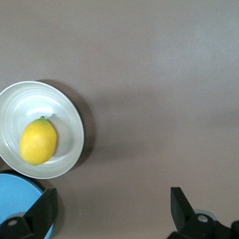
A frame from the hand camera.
> distance left right from fingers to the lemon at pixel (38, 141) (inches)? Tell me briefly.
5.7 in to the left, more or less.
> Along the approach direction, how far must the gripper still advance to reach the lemon at pixel (38, 141) (inches)? Tell me briefly.
About 7.1 in along the axis.
